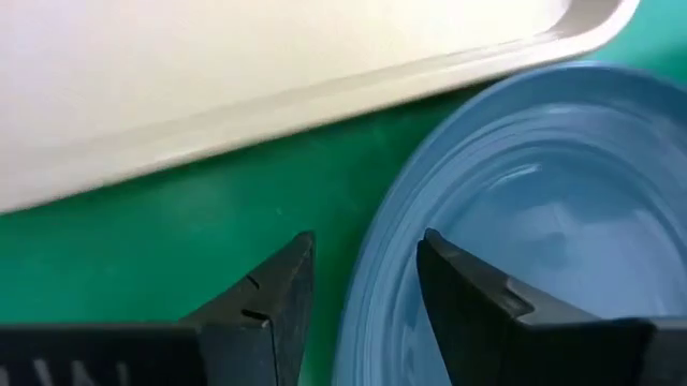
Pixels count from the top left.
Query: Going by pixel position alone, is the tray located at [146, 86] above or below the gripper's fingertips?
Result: above
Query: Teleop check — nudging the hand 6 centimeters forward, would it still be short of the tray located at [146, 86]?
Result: no
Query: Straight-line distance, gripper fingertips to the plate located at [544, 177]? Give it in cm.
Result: 10.5
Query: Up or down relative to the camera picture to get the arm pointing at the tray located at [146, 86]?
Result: up
